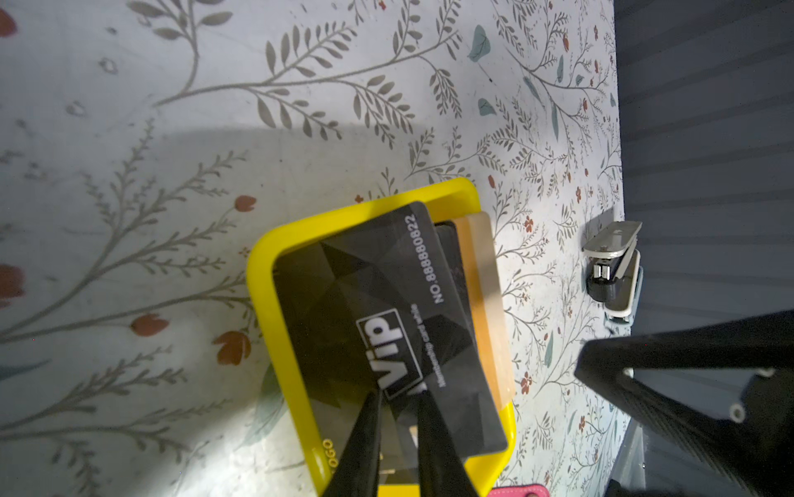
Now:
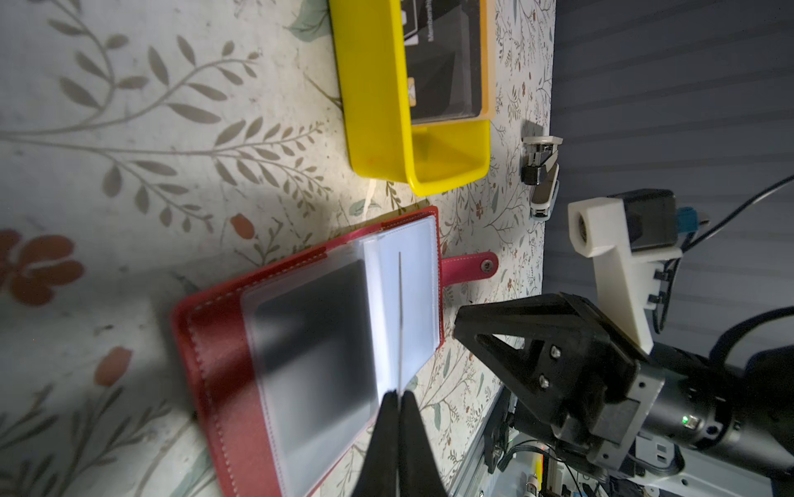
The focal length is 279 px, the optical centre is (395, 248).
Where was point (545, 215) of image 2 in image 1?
[626, 321]
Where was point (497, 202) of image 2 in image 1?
[552, 351]
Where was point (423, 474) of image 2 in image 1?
on the gripper
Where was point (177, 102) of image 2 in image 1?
out of view
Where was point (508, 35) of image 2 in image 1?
[548, 161]
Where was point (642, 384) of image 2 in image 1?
out of view
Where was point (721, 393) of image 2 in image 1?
out of view
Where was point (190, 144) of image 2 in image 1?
out of view
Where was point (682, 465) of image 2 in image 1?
out of view
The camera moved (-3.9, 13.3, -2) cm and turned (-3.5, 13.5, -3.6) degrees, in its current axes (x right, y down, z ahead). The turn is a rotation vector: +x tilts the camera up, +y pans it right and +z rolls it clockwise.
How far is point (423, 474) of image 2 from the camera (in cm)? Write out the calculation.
In image 1: it moves with the camera, so can't triangulate
Depth ≈ 6.2 cm
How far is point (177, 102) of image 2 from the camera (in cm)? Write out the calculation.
In image 1: out of view, so can't triangulate
Depth ≈ 8.1 cm
